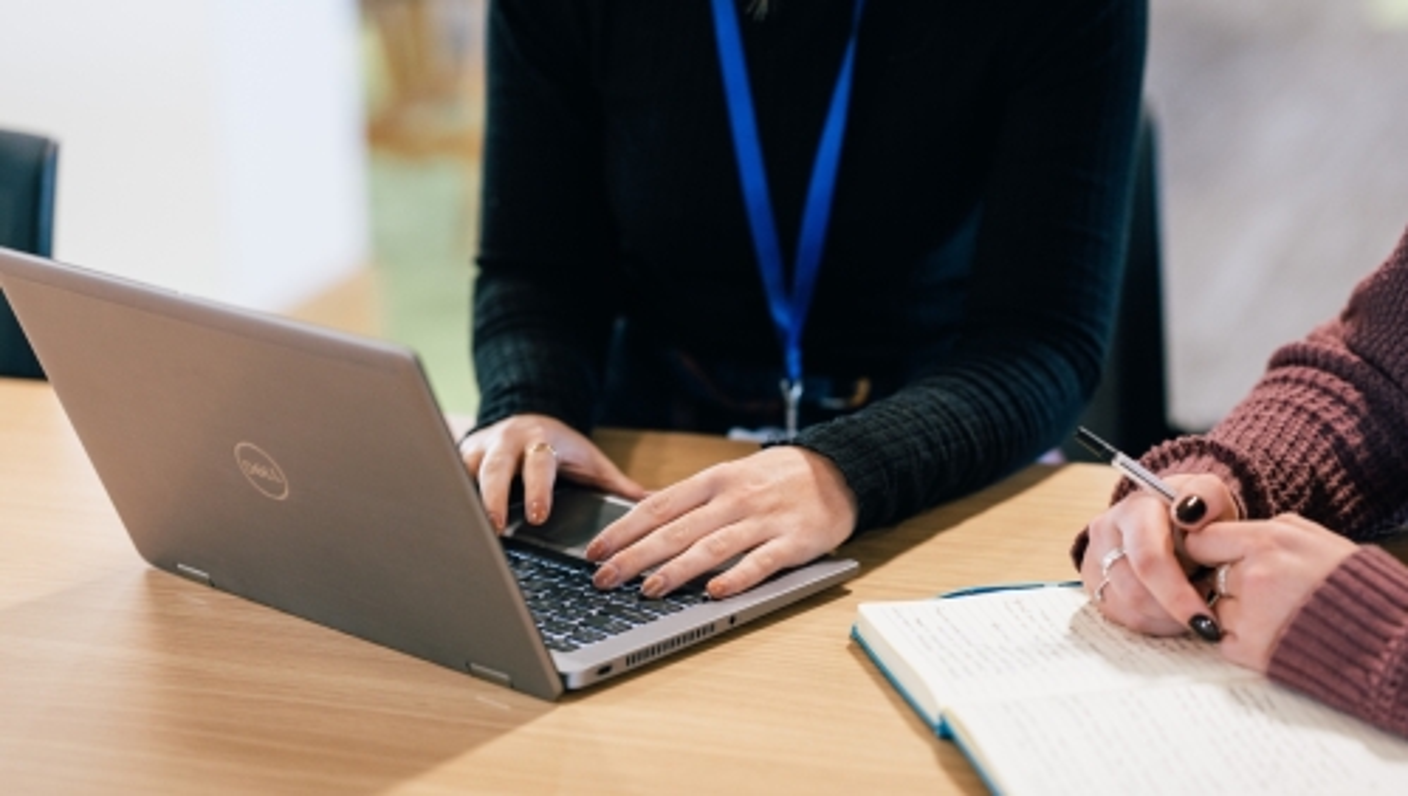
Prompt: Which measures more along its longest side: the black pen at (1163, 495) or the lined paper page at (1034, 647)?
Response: the lined paper page

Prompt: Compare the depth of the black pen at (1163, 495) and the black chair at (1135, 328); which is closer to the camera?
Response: the black pen

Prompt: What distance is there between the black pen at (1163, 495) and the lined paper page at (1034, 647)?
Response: 0.13 metres

